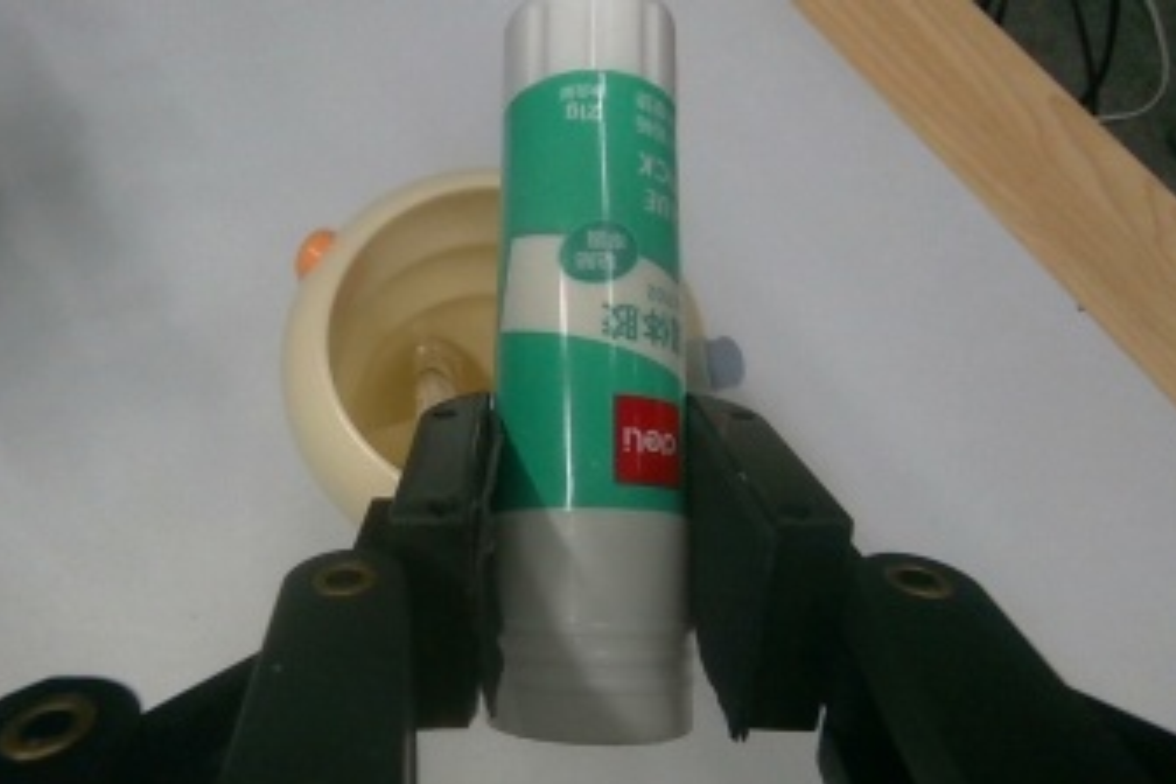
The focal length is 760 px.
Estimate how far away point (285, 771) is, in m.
0.049
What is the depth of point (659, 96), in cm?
10.0
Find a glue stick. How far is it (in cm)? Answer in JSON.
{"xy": [589, 372], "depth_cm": 8.6}
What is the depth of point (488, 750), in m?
0.236
